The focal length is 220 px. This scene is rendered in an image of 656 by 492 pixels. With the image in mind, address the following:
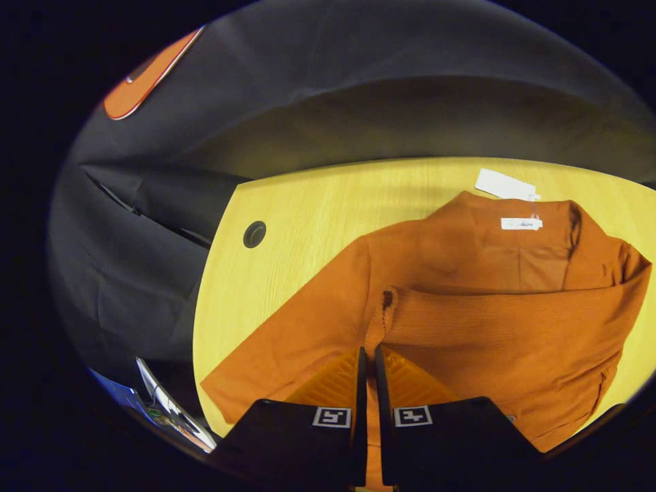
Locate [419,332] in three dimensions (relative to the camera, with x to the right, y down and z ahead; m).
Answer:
(0.082, 0.092, 0.177)

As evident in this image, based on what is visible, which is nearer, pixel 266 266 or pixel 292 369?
pixel 292 369

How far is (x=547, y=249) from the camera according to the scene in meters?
0.157

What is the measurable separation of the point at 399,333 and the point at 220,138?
14.10 inches

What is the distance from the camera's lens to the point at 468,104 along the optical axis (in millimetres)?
150

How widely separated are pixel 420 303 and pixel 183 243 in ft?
2.036

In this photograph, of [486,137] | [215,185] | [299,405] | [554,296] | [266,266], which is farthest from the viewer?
[215,185]

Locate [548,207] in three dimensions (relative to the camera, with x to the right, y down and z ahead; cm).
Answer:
(27.0, -6.0, 16.8)

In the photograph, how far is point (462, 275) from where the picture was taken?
0.644ft

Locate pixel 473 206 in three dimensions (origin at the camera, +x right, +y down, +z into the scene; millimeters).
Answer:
(170, -56, 217)

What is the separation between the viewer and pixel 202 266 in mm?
601

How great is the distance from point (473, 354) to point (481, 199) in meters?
0.205

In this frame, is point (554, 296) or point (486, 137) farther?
point (486, 137)

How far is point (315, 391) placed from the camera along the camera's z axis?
8.7 centimetres

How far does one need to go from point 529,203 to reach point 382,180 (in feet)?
0.697

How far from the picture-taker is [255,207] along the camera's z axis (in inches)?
16.39

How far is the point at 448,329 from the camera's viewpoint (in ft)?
0.554

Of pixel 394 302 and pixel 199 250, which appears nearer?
pixel 394 302

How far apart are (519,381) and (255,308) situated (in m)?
0.366

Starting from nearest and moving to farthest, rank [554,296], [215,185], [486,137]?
[554,296]
[486,137]
[215,185]

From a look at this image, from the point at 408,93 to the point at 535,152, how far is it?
0.693 ft

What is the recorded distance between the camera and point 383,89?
0.524 ft

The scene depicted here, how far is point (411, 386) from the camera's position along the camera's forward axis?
0.083 metres
